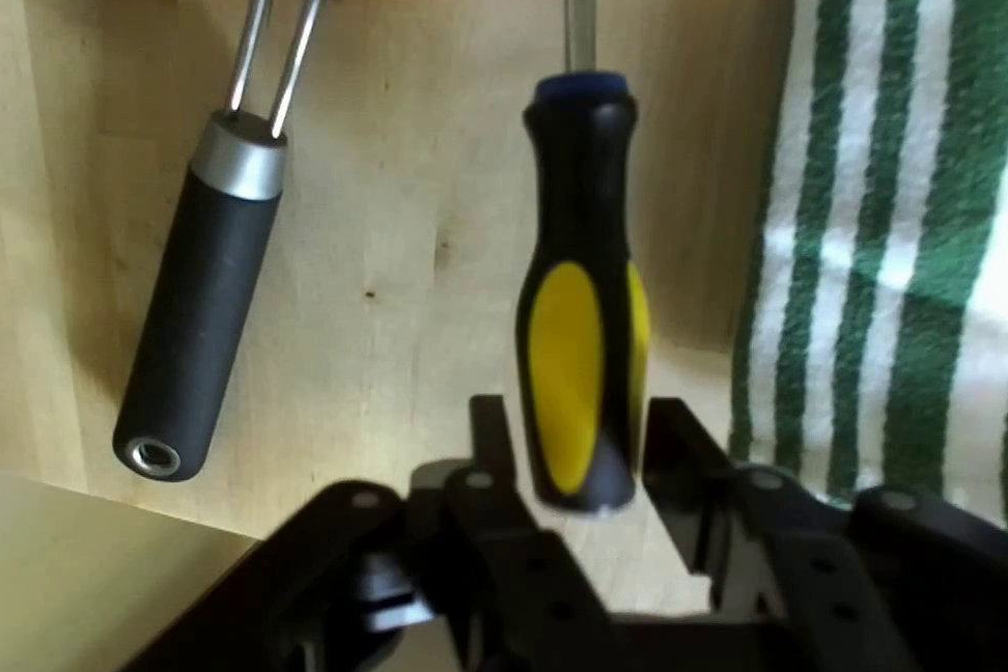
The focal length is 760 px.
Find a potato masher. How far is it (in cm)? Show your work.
Pixel: (200, 306)
Edges: (173, 220), (266, 246)
Size in the image = √((266 − 173)² + (246 − 220)²) = 97 px
Real size ≈ 2.7 cm
Distance = focal length × real size / size in the image = 760 × 2.7 / 97 = 21.2 cm
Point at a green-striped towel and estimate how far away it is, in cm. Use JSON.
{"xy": [905, 284], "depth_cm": 16.8}
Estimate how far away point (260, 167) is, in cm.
20.6
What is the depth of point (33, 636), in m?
0.687
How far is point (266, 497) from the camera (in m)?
0.276
